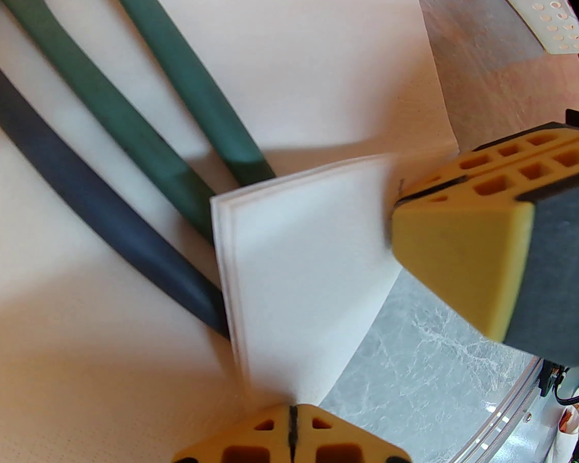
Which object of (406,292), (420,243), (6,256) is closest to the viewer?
(6,256)

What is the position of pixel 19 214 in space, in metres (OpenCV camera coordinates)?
(-0.057, -0.004, 0.054)

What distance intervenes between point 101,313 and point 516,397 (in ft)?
0.922

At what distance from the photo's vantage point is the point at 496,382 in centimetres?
16.6

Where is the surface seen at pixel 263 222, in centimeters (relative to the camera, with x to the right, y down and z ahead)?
(-0.5, -0.2, 7.3)

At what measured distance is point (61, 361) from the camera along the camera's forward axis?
0.060 metres

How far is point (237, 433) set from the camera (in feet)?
0.226

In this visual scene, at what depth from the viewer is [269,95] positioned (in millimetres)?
80

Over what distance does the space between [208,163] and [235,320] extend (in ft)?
0.115

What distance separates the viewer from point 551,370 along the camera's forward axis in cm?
22.1

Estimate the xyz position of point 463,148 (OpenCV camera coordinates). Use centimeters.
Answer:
(7.0, -3.4, 12.2)

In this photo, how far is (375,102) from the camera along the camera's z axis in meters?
0.097

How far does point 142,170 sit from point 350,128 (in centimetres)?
5.7

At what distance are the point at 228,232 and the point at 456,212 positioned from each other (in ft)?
0.159

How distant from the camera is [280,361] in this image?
0.269 ft

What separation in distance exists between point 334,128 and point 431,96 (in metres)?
0.049

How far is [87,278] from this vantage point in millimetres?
63

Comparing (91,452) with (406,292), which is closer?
(91,452)

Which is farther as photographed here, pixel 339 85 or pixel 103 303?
pixel 339 85

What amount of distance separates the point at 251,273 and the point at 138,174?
3.2 cm

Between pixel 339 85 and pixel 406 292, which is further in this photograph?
pixel 406 292

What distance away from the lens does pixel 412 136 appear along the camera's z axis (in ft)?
0.346

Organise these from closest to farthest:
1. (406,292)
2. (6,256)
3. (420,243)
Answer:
1. (6,256)
2. (420,243)
3. (406,292)
